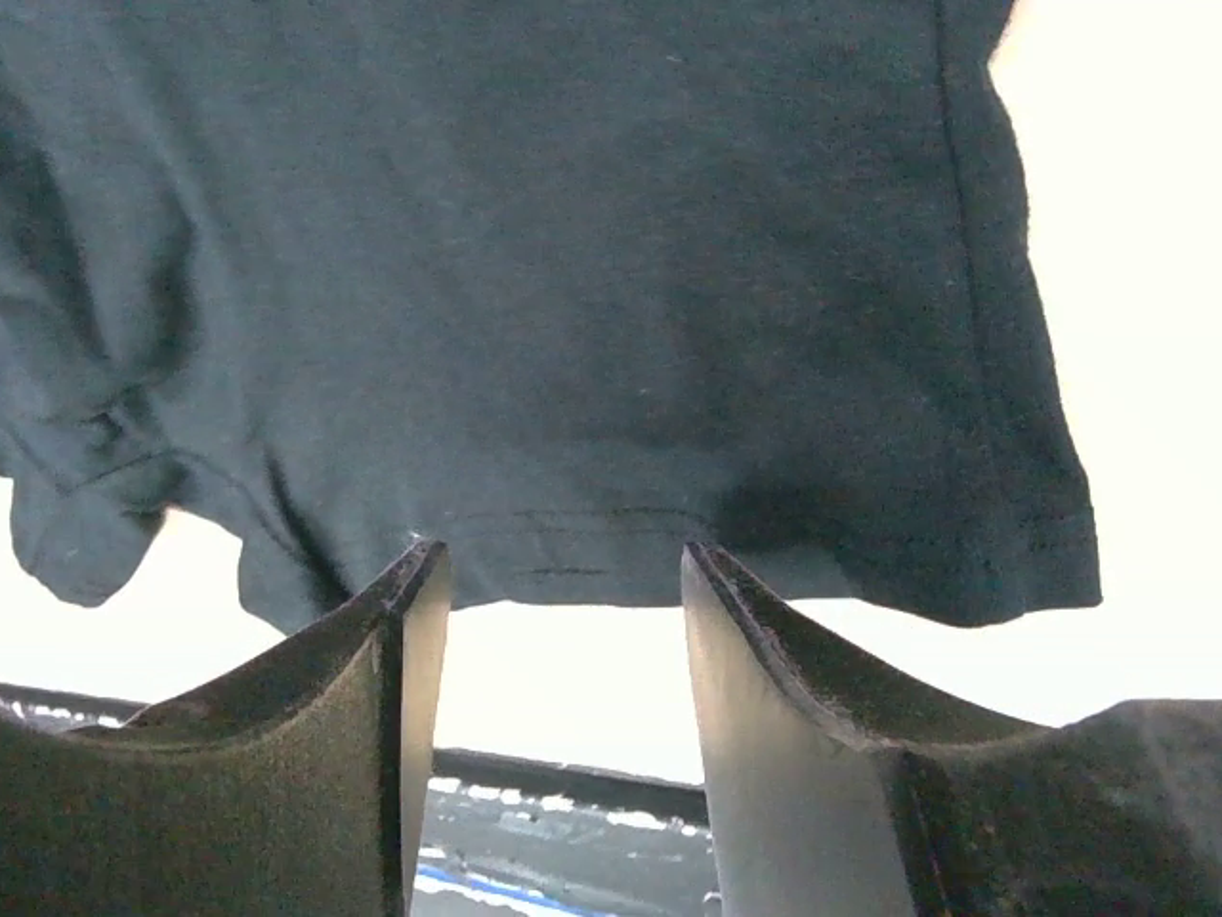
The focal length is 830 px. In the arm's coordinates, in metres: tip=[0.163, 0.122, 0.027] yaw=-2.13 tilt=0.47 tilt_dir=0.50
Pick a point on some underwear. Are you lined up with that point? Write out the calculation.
Underwear: pixel (514, 249)
Where the gripper would land: (605, 494)
Gap right in the image ≈ -0.018 m
Gap up in the image ≈ 0.048 m
Image right, in the arm's axes = (cos(yaw), sin(yaw)) = (cos(-2.13), sin(-2.13)) = (-0.531, -0.848)
Image up, in the arm's axes = (-sin(yaw), cos(yaw)) = (0.848, -0.531)
Move = gap right · image right + gap up · image up = -0.018 · (-0.531, -0.848) + 0.048 · (0.848, -0.531) = (0.050, -0.010) m
Goal = tip + move = (0.163, 0.122) + (0.050, -0.010) = (0.213, 0.112) m
Distance to move = √(0.050² + (-0.010)²) = 0.051 m
Lined up (within 0.02 m)? 0.051 ≥ 0.02, so no
